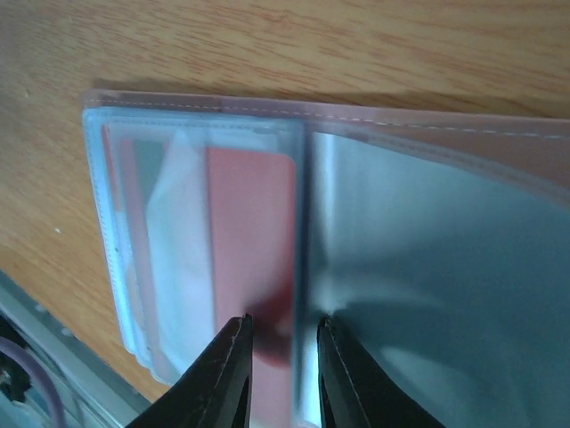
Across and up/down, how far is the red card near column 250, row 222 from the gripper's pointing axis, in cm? Left: 0.9 centimetres and up: 3.1 centimetres
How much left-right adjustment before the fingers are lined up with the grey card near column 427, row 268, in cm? Right: 3.0 centimetres
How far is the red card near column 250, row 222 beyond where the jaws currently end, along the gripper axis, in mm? 7 millimetres
